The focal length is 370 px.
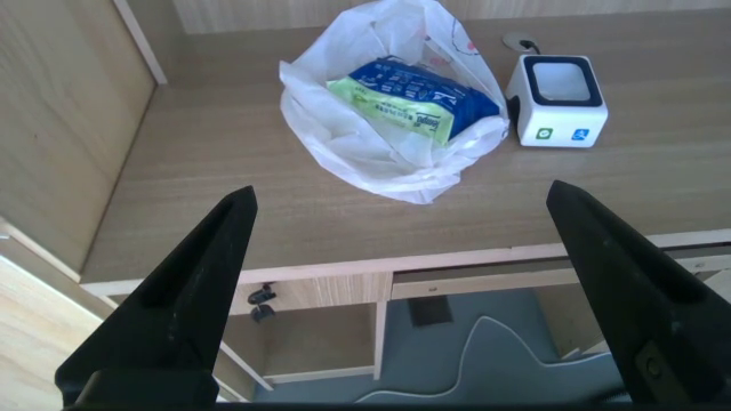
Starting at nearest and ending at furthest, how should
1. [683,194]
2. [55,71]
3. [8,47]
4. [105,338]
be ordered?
[105,338] < [8,47] < [55,71] < [683,194]

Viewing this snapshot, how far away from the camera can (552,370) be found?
3.319ft

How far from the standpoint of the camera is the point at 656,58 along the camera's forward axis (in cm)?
62.4

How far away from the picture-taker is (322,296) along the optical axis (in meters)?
0.48

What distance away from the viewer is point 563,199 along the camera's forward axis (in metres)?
0.12

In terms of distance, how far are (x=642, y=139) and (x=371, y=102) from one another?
14.65 inches

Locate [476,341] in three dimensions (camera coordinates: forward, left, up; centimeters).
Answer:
(104.2, -29.5, -34.8)

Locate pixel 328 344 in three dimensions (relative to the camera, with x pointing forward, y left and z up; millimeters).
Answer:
(899, 101, -307)

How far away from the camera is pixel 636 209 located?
43.7 centimetres

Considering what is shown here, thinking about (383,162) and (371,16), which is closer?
(383,162)

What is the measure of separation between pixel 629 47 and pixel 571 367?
801 millimetres

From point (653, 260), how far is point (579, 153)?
461 mm

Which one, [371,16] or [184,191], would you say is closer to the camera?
[184,191]

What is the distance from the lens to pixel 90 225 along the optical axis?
1.288ft

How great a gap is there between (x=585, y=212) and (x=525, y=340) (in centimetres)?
107.3

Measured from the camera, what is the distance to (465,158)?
1.440 ft

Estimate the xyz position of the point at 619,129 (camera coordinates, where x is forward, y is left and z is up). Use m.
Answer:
(0.519, -0.346, 0.122)

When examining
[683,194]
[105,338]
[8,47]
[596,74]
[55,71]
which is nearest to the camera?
[105,338]

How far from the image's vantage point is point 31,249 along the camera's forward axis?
32.2 cm

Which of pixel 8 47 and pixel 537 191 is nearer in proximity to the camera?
pixel 8 47

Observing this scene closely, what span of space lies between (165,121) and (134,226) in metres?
0.17

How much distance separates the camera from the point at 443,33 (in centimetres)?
50.4

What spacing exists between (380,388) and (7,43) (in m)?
0.94
